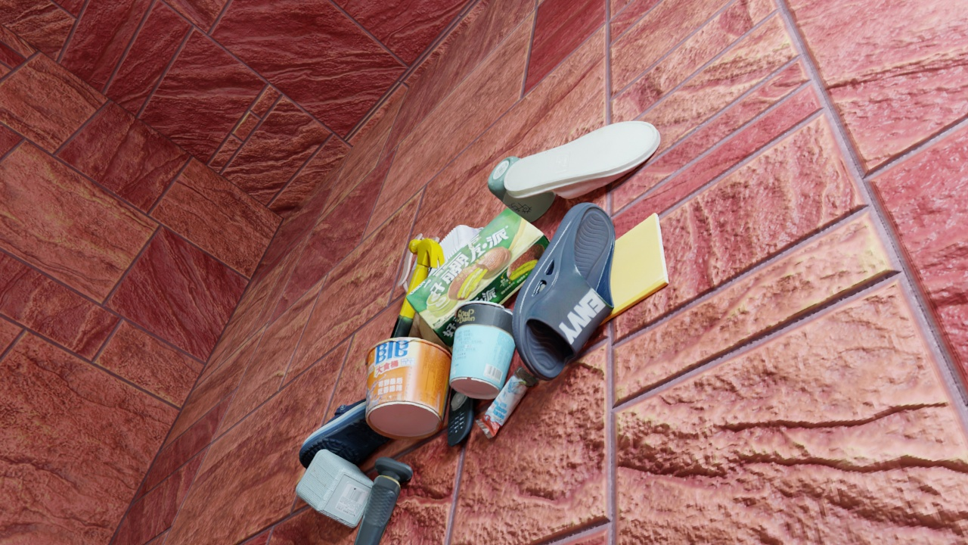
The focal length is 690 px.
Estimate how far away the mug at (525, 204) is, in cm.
127.1
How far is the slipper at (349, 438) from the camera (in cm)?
124.7
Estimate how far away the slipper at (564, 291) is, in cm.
91.5
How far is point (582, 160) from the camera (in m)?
1.130
